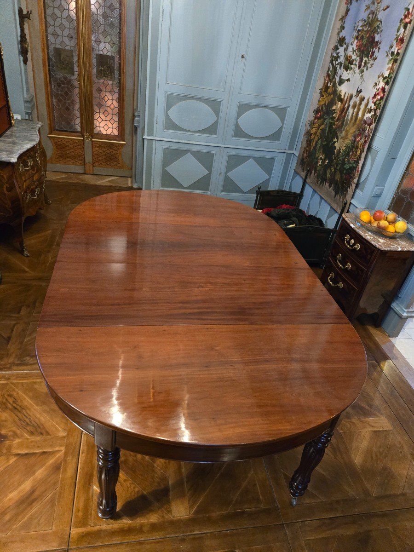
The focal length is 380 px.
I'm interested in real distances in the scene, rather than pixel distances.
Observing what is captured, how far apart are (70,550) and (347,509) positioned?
1240 millimetres

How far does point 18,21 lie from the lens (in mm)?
3738

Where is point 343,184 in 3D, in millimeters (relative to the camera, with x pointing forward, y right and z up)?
(3451, 1238, 829)

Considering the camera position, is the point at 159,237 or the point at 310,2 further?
the point at 310,2

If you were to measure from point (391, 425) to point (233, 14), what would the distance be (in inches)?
154

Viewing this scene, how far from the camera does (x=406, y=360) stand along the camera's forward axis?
2.81m

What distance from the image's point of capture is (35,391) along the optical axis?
2146 millimetres

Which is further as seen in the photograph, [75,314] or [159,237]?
[159,237]

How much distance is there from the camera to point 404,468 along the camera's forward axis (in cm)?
203

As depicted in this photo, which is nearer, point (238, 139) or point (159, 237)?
point (159, 237)

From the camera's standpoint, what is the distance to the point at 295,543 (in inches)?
64.7

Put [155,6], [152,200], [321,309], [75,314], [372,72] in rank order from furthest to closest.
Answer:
[155,6], [372,72], [152,200], [321,309], [75,314]

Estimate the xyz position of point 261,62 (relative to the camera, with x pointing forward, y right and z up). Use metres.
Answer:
(4.06, 0.58, 2.28)

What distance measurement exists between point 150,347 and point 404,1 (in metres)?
3.00

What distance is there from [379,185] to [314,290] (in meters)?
1.69

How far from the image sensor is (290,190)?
474cm

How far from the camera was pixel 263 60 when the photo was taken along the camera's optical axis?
4.06 meters

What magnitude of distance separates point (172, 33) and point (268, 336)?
3.62 meters

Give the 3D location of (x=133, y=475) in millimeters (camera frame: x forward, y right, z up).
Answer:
(1797, -349, -944)

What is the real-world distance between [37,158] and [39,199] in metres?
0.41

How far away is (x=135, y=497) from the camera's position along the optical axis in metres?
1.71

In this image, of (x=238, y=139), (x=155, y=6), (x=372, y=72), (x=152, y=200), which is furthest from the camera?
(x=238, y=139)

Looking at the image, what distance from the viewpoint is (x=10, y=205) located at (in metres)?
3.12
